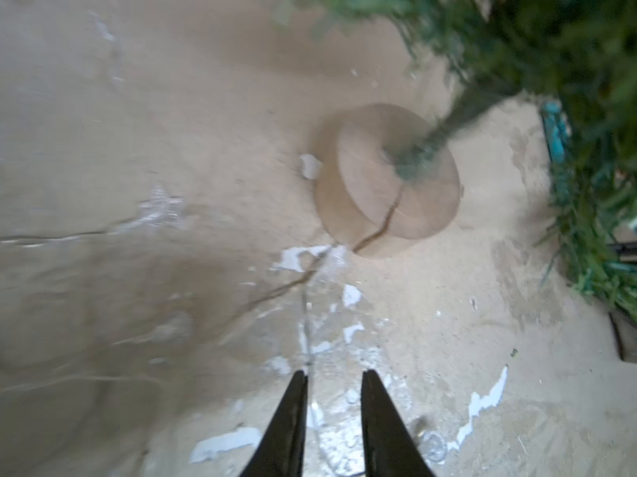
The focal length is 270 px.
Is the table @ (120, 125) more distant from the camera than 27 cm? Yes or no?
No
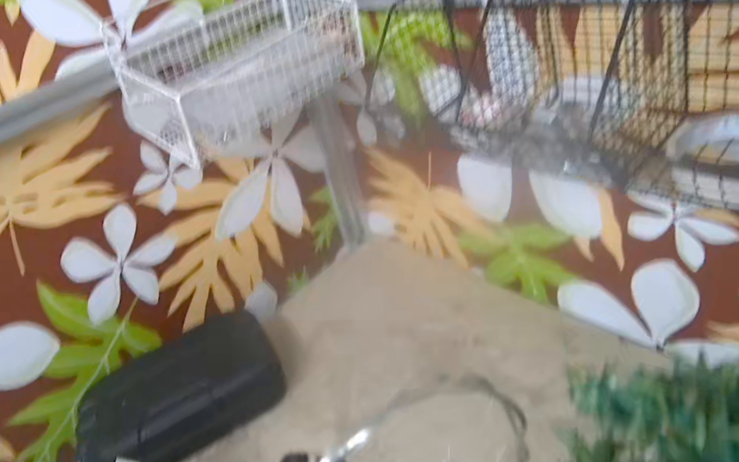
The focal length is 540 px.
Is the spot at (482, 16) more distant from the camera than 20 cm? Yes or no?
Yes
